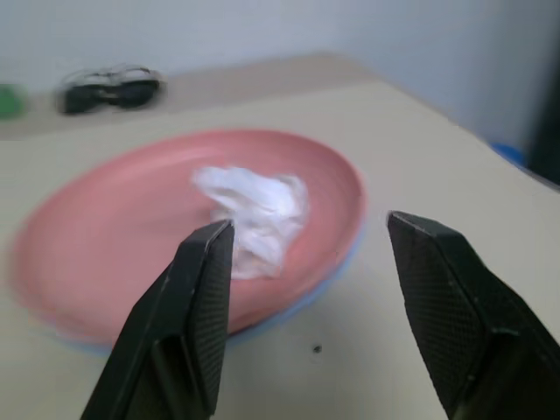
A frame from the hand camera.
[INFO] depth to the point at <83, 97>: 461 millimetres
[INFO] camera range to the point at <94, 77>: 548 millimetres
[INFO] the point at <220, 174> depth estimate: 181 millimetres
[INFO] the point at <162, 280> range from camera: 68 millimetres
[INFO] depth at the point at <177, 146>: 285 millimetres
